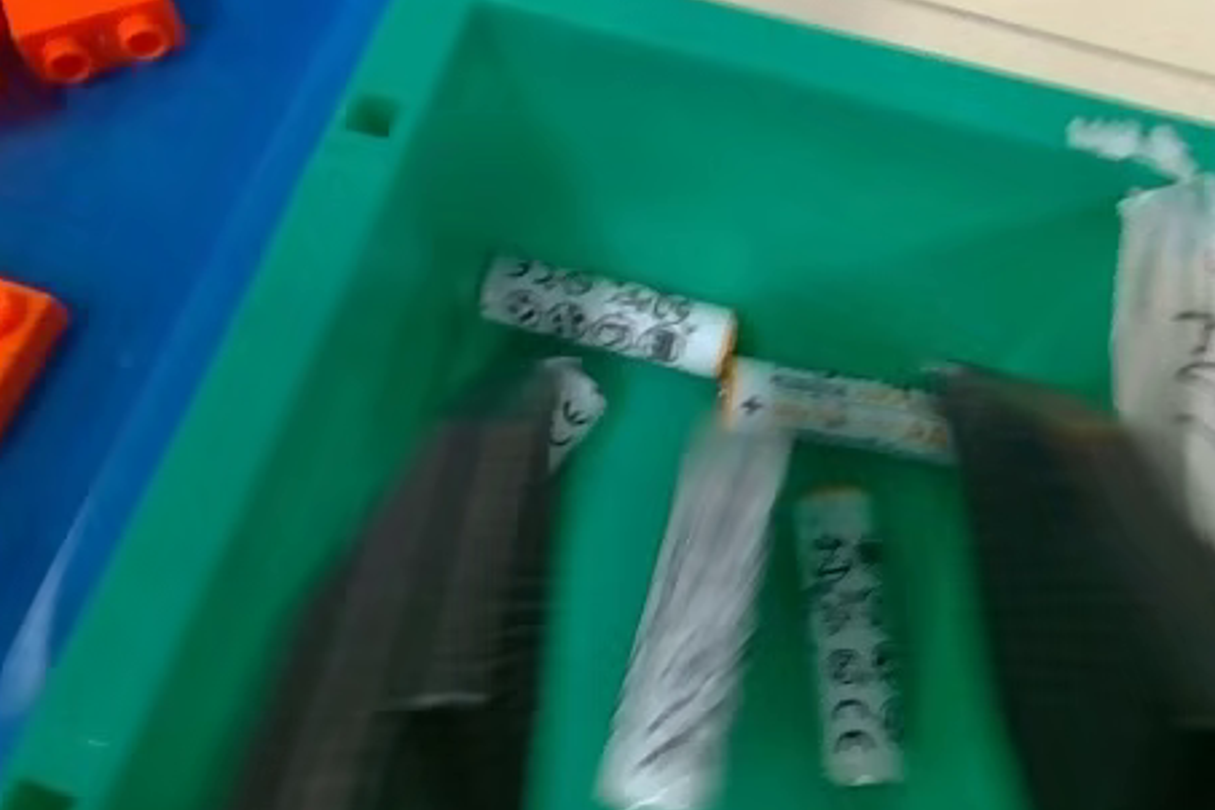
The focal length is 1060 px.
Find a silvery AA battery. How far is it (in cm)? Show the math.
Location: (583, 309)
Opposite edges: (600, 346), (616, 281)
Span in the image = sqrt((616 - 600)**2 + (346 - 281)**2) = 67 px
Real span ~ 1.2 cm
Depth = focal length * real span / span in the image = 1060 * 1.2 / 67 = 19.0 cm
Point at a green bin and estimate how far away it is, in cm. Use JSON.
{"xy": [773, 218], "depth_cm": 16.5}
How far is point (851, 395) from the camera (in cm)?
18.5
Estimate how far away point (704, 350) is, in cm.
18.4
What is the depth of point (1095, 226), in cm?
14.2
